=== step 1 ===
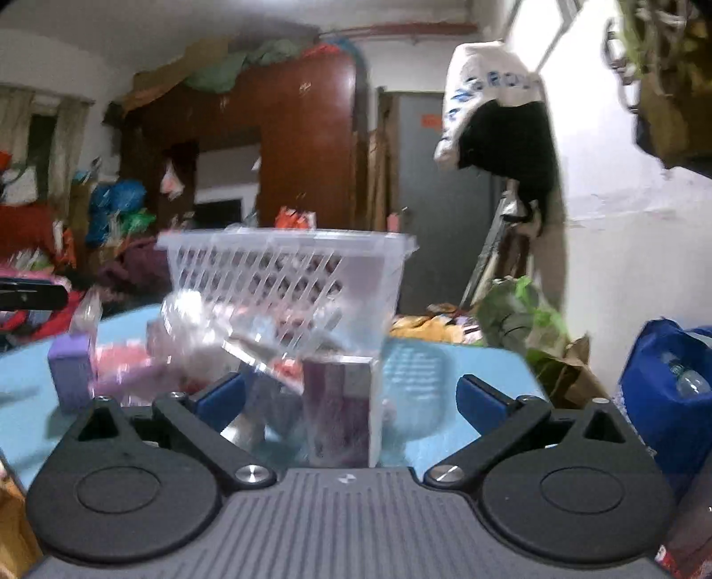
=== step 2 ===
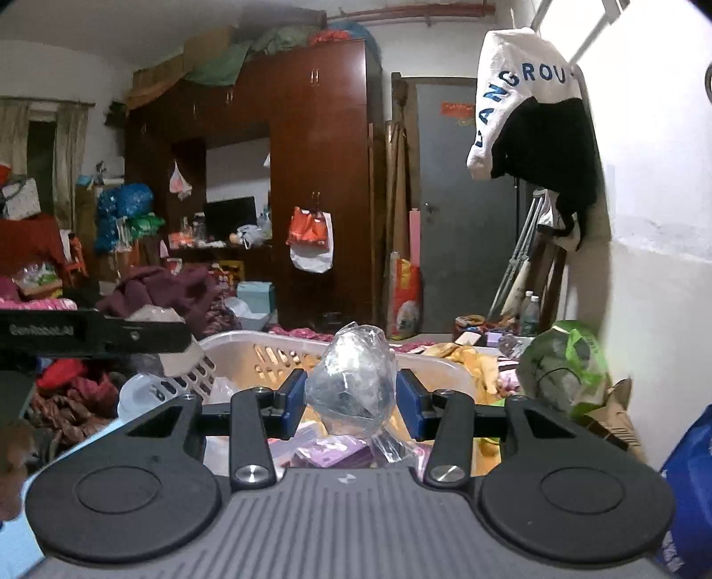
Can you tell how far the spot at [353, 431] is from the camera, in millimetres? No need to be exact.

approximately 128 mm

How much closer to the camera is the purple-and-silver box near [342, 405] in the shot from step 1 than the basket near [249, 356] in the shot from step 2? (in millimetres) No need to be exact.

219 mm

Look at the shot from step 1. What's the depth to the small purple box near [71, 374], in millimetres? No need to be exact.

approximately 176 mm

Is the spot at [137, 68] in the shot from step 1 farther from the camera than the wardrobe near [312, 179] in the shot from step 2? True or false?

true

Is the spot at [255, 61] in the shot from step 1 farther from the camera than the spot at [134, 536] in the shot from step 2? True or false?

true

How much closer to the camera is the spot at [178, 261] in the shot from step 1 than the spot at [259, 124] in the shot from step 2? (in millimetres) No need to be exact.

2032 mm

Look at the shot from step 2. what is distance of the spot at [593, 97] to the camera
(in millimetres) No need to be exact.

approximately 755 mm

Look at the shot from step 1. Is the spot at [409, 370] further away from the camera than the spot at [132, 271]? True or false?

false

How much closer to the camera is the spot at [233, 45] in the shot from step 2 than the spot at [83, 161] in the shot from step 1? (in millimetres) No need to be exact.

440 mm

